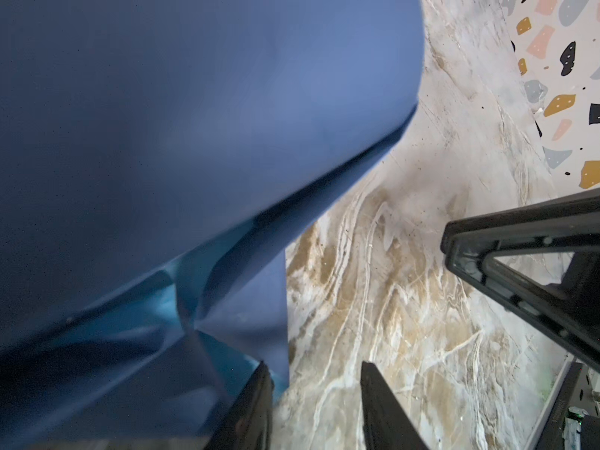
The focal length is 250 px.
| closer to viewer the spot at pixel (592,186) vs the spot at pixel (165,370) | the spot at pixel (165,370) |
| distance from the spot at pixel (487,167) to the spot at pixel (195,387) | 0.31 meters |
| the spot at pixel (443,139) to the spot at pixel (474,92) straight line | 0.11 meters |
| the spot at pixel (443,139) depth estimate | 0.22 meters |
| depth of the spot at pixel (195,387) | 0.09 meters |
